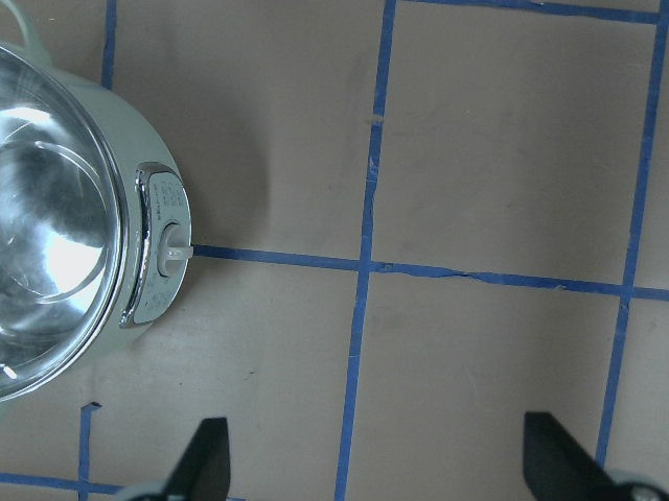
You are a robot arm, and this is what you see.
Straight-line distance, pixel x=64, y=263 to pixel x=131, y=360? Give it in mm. 112 mm
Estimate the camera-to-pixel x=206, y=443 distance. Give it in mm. 128 mm
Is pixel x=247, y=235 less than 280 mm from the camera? no
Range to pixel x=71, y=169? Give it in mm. 380 mm
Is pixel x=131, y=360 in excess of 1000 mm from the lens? no
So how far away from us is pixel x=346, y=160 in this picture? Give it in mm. 427 mm
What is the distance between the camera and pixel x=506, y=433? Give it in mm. 445 mm
